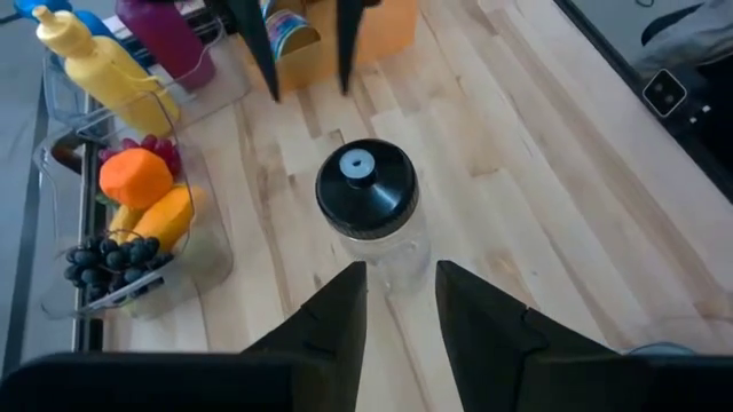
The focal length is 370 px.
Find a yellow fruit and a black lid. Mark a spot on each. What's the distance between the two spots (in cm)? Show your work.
Yellow fruit: pixel (126, 218), depth ≈ 46.1 cm
Black lid: pixel (368, 192), depth ≈ 22.4 cm
Gap in the image plane ≈ 30.4 cm
Depth gap = 46.1 - 22.4 = 23.7 cm
Distance = √(gap in the image plane² + depth gap²) = √(30.4² + 23.7²) = 38.5 cm
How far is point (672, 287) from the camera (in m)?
0.361
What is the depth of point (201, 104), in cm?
58.0
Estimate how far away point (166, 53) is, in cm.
53.7
